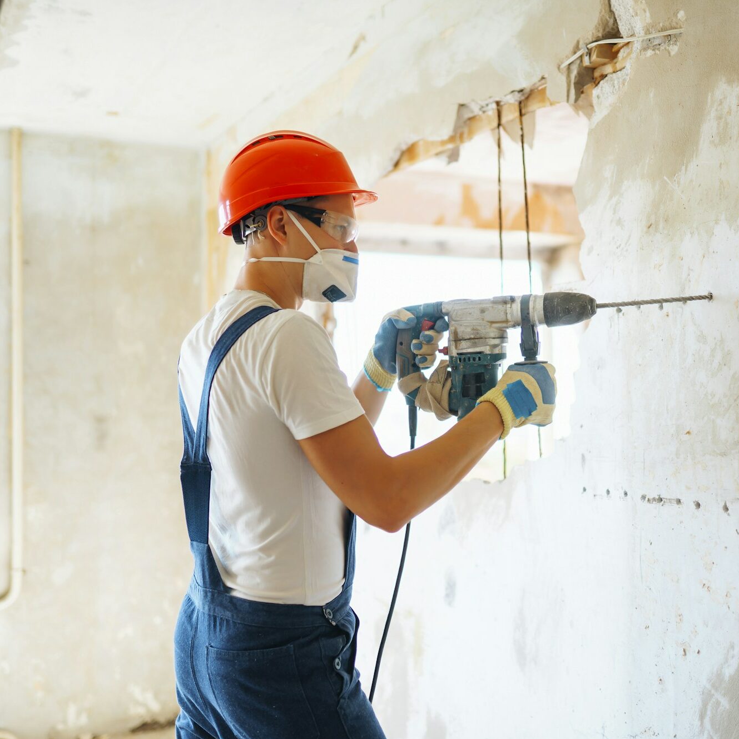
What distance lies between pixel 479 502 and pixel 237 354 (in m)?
0.94

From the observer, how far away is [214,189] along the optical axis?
10.9ft

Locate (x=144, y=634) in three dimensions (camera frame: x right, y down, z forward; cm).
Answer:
(-96, 113, 324)

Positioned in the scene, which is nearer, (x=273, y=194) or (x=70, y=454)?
(x=273, y=194)

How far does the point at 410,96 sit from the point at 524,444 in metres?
2.53

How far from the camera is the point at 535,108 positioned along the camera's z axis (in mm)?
1696

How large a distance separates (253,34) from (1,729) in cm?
276

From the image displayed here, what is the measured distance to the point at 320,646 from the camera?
1.17 metres

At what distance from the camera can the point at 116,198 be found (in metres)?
3.26

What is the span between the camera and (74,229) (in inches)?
125

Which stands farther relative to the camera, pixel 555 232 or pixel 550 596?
pixel 555 232

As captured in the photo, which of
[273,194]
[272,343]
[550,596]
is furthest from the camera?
[550,596]

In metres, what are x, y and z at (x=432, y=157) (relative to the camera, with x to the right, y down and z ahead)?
(0.18, -0.59, 2.12)

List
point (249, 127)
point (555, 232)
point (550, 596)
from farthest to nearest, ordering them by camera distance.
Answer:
point (555, 232), point (249, 127), point (550, 596)

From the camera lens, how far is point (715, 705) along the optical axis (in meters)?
1.20

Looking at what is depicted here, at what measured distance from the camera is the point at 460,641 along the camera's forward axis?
1.91 m

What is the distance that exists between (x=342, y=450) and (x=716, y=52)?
2.83 feet

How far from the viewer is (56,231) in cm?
315

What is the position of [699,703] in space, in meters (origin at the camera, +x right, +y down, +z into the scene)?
(0.53, 0.54, 1.23)

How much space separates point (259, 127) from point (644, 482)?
2164mm

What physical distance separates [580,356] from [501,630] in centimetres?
68

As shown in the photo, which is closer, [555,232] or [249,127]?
[249,127]

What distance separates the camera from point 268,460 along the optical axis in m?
1.13
